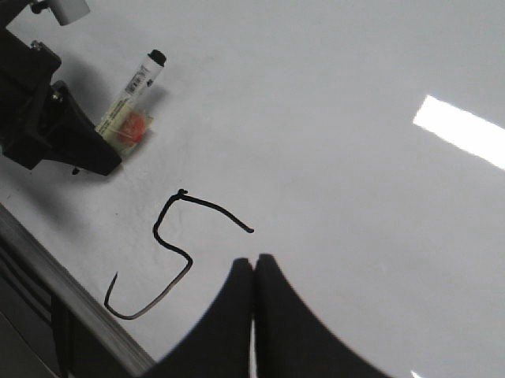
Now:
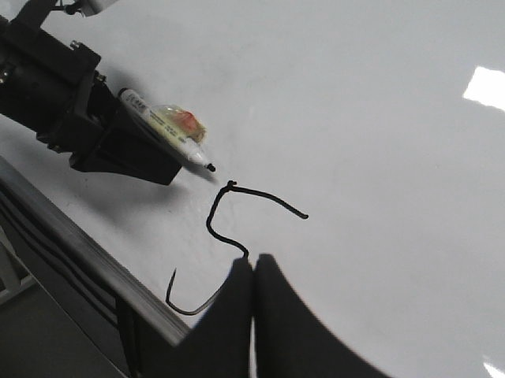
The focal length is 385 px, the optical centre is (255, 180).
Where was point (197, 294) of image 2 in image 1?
[137, 299]
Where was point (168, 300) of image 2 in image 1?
[106, 303]
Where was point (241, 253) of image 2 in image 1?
[186, 262]
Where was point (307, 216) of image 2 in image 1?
[252, 230]
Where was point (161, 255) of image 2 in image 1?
[103, 258]
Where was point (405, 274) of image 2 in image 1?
[336, 291]
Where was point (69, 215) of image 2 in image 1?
[9, 209]
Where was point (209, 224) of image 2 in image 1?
[156, 231]
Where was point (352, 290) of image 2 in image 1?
hidden
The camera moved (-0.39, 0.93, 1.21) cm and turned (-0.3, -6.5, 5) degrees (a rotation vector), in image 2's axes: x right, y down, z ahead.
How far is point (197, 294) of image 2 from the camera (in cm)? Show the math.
Same point in image 1: (137, 299)
Lens distortion: small
Without the rotation = (137, 299) rotated by (0.3, 6.5, -5) degrees = (194, 301)
Disparity in y = 301 - 294 = 7 px, too small to triangulate
Depth ≈ 31.7 cm
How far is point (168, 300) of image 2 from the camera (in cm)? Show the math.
Same point in image 1: (106, 303)
Lens distortion: small
Without the rotation = (106, 303) rotated by (0.3, 6.5, -5) degrees = (165, 307)
Disparity in y = 307 - 300 = 7 px, too small to triangulate
Depth ≈ 32.5 cm
